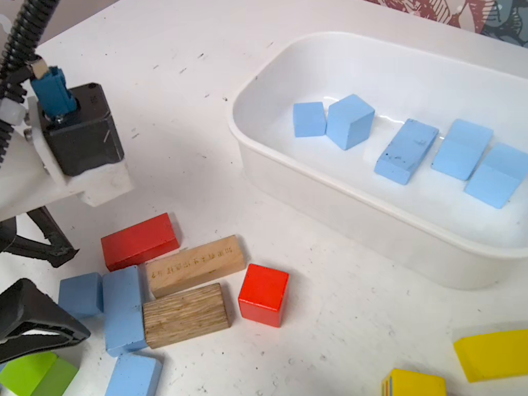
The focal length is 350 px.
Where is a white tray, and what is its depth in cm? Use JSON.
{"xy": [352, 210], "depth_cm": 24.4}
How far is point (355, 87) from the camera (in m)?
0.343
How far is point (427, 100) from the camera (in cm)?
31.0
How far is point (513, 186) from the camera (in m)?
0.260
